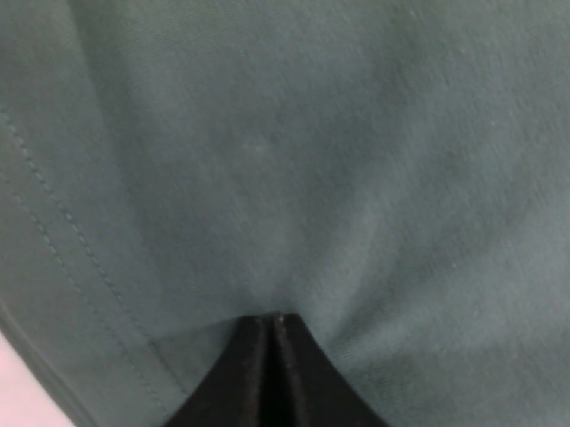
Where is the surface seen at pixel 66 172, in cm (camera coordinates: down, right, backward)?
(-0.8, -4.3, -10.5)

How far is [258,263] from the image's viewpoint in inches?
4.33

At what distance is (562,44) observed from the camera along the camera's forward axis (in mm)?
103

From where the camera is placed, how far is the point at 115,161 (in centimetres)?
10.5

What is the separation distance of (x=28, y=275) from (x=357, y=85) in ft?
0.252

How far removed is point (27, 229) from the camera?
108mm

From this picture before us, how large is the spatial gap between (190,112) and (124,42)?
0.017 meters

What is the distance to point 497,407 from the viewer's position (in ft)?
0.391

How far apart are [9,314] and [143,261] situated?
31 mm

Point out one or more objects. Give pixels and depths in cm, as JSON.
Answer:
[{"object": "cloth", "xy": [293, 178], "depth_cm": 10.7}]

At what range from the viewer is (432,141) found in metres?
0.105

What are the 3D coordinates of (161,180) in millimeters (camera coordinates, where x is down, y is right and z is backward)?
(-7, -25, -105)

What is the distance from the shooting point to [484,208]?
0.109m

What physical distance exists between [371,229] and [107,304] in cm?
5.8

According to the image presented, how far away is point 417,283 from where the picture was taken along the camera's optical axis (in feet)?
0.370
